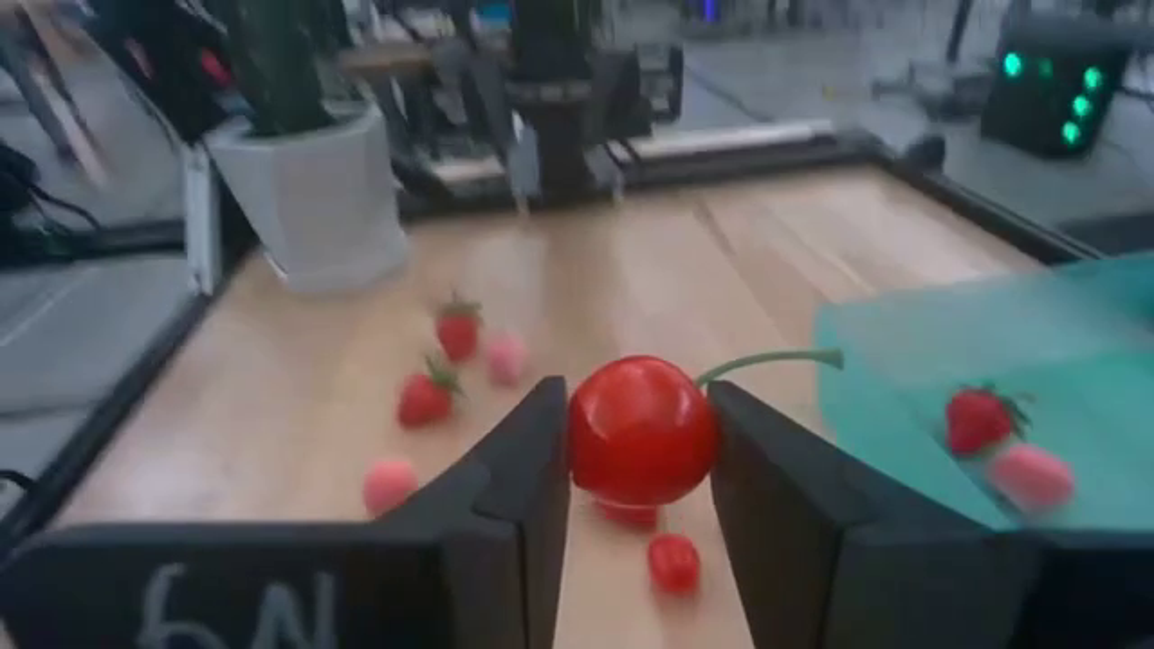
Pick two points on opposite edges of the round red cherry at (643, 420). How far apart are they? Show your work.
True span ~ 2.5 cm
Edge pixels: (643, 356), (643, 505)
Apparent span = 505 - 356 = 149 px
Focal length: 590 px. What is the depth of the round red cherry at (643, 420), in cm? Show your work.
Depth = focal length * true span / apparent span = 590 * 2.5 / 149 = 9.9 cm
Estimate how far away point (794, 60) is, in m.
4.289
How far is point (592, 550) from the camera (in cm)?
29.4
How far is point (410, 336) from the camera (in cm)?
47.0
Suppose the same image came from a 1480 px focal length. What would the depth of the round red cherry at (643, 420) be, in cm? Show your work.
Depth = focal length * true span / apparent span = 1480 * 2.5 / 149 = 24.8 cm
